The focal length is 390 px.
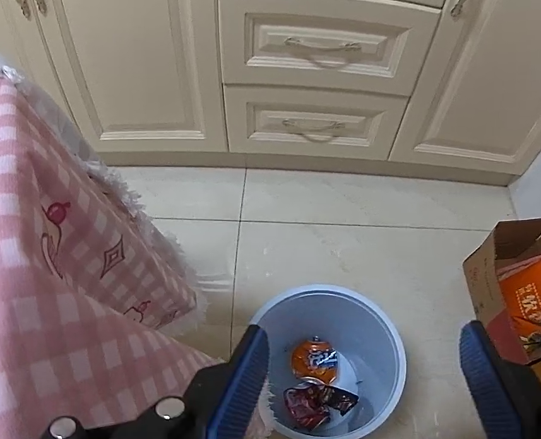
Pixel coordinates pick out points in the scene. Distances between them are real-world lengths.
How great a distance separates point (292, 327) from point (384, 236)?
391 millimetres

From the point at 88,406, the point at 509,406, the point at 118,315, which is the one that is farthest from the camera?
the point at 118,315

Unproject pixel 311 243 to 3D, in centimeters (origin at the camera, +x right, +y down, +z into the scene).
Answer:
(10.0, 5.9, 94.8)

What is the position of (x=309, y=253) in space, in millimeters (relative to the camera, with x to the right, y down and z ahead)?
(93, 83, 935)

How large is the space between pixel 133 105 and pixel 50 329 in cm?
83.1

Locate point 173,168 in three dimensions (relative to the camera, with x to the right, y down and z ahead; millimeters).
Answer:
(-276, -141, 1069)

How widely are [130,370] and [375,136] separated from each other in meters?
0.837

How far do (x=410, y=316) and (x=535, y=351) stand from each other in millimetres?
316

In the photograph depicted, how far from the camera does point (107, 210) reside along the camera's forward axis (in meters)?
0.258

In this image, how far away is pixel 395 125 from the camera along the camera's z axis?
85.9 centimetres

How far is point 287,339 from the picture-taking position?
73.0cm

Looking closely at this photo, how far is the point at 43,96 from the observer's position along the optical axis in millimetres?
255

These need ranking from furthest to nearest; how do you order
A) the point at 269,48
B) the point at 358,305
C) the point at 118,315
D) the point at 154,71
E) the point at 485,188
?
the point at 485,188 > the point at 154,71 > the point at 269,48 > the point at 358,305 > the point at 118,315

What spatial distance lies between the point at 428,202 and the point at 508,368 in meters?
1.000

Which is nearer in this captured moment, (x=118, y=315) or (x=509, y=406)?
(x=509, y=406)

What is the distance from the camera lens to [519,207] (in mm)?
962

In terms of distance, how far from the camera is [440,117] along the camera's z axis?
820 millimetres

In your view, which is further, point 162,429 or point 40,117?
point 40,117

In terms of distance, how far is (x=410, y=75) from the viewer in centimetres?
73.0

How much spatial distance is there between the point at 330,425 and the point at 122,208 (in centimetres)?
59.4

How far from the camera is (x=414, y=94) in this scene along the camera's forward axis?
772 mm

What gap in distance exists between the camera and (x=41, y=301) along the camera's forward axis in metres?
0.134

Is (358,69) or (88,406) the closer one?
(88,406)
